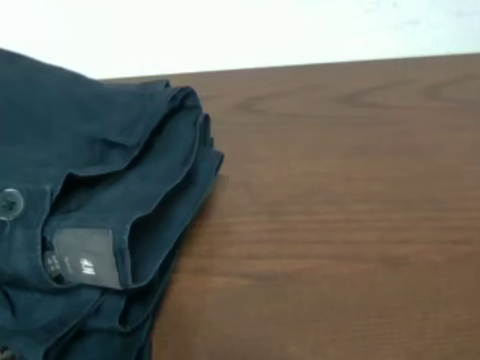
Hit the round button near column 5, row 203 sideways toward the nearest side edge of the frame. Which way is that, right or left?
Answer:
left
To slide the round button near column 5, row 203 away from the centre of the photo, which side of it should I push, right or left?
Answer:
right
